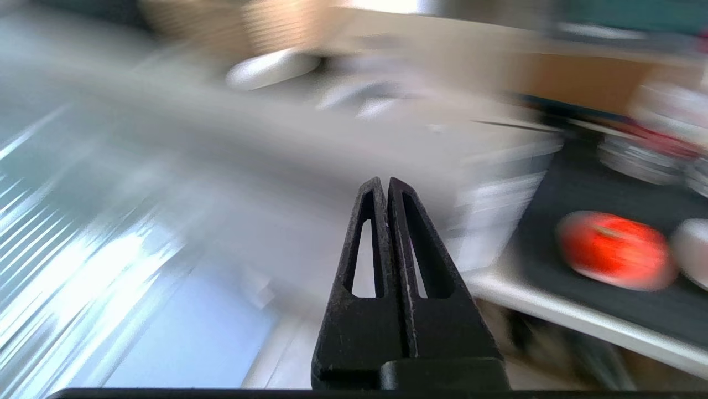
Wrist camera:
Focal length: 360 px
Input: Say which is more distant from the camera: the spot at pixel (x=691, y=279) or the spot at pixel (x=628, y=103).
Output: The spot at pixel (x=628, y=103)
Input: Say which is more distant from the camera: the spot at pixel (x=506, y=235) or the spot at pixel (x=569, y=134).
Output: The spot at pixel (x=569, y=134)
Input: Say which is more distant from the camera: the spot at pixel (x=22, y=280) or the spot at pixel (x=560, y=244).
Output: The spot at pixel (x=22, y=280)
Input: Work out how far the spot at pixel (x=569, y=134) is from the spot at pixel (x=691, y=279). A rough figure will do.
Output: 267 mm
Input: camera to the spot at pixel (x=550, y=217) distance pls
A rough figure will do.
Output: 516 mm
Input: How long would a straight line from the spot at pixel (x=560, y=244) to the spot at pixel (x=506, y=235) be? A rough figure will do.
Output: 70 mm
